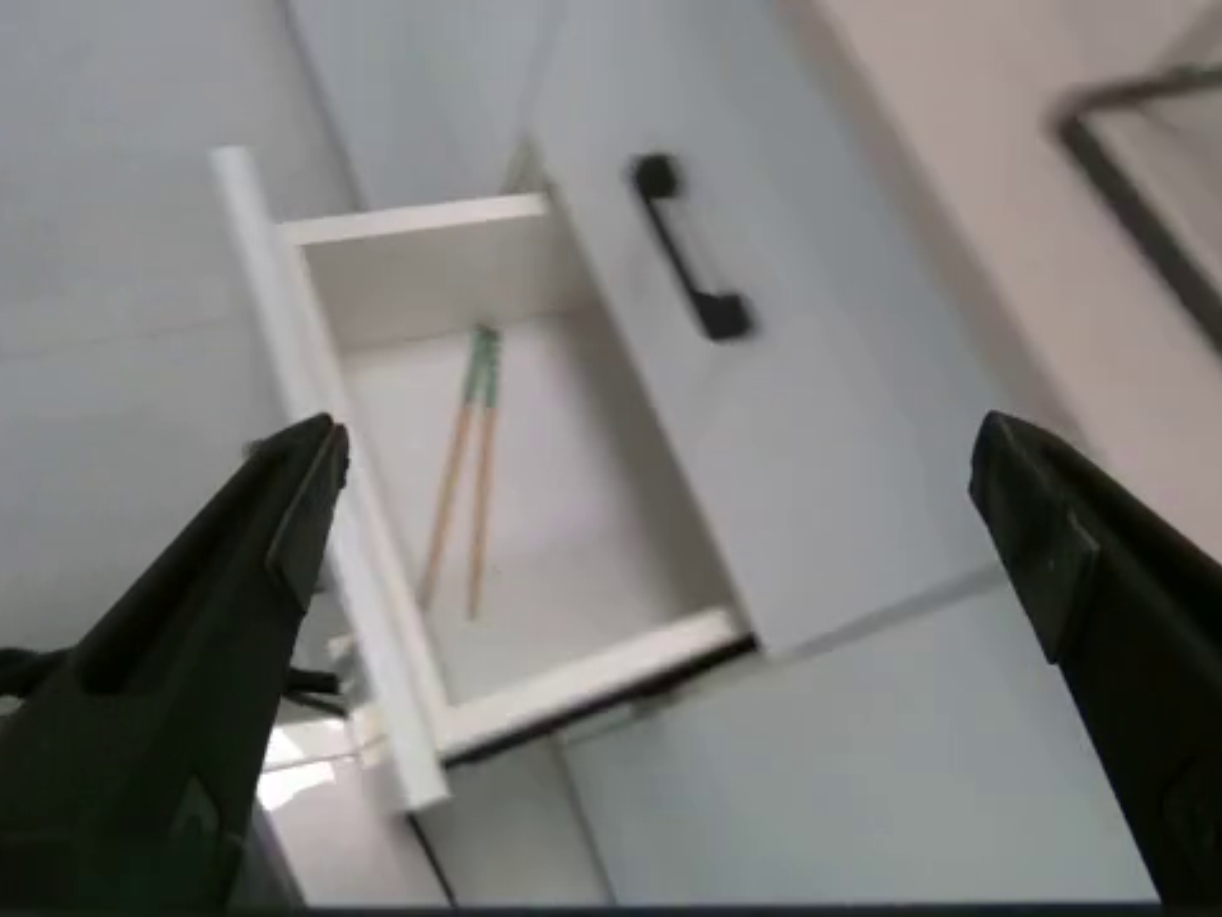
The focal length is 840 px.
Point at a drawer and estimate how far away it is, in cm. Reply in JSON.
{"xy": [604, 612], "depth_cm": 60.8}
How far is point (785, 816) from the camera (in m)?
0.482
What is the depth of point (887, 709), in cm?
37.7
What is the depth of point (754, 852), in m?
0.531
